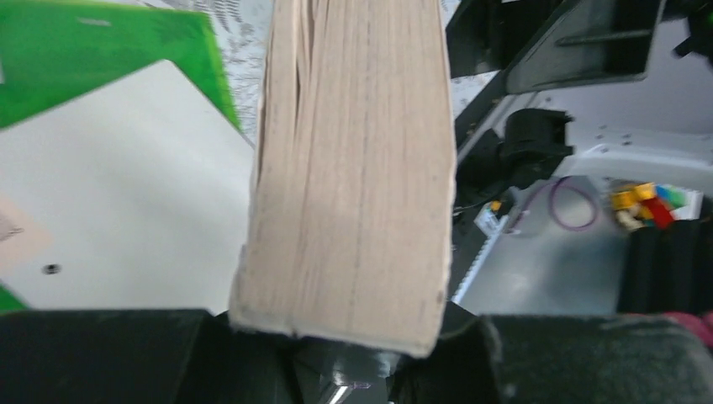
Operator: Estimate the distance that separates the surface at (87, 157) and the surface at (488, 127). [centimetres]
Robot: 56.4
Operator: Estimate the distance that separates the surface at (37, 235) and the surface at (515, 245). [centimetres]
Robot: 57.7
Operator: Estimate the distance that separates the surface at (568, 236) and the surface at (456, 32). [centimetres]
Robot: 51.3
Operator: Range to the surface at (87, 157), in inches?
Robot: 12.4
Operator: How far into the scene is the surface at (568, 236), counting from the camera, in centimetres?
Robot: 63.8
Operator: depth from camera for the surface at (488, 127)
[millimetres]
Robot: 621
